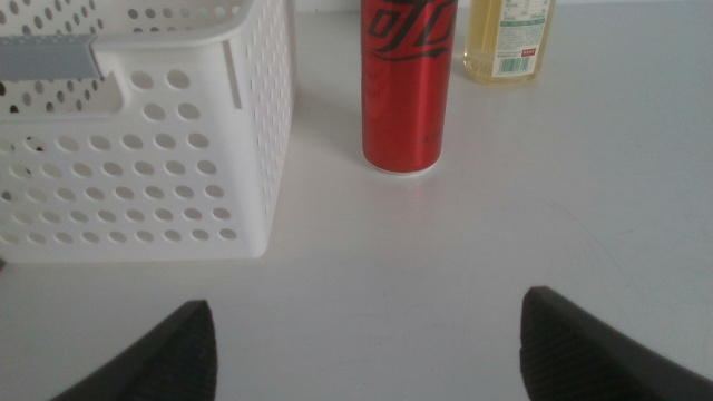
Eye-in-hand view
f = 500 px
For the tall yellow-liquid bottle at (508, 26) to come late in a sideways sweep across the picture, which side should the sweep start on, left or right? left
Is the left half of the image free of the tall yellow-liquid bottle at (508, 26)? yes
